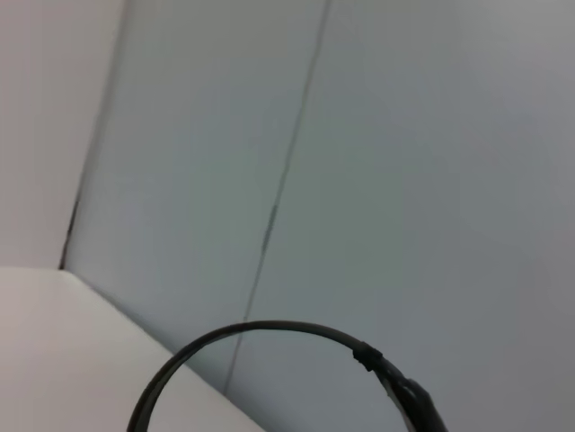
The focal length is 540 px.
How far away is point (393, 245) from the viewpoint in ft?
1.493

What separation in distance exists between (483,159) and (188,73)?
15.78 inches

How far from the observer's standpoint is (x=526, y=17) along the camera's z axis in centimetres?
39.9

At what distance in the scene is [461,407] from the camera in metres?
0.403

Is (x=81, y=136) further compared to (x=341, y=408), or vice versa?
(x=81, y=136)

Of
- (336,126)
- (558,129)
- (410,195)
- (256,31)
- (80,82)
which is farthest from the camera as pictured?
(80,82)

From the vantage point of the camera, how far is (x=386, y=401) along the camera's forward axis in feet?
1.460

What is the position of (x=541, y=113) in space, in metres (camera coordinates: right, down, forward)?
(0.174, -0.073, 0.386)

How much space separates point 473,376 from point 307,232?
0.645ft

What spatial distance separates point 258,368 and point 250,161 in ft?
0.704

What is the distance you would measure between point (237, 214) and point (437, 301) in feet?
0.817

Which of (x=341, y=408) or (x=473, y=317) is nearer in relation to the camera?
(x=473, y=317)

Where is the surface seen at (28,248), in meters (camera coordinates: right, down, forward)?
(-0.374, 0.044, 0.775)

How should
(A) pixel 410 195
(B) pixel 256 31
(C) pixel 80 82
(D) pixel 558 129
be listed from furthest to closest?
(C) pixel 80 82 → (B) pixel 256 31 → (A) pixel 410 195 → (D) pixel 558 129

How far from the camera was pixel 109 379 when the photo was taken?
1.724ft

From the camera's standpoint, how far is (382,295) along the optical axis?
0.457 metres

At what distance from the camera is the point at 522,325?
0.381 m

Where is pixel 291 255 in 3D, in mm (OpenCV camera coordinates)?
(-2, 37, 530)

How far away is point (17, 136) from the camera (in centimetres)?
72.4

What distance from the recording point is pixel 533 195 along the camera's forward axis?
384 millimetres

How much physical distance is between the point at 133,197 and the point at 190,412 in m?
0.323

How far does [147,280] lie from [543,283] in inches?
18.63

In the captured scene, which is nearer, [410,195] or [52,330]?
[410,195]
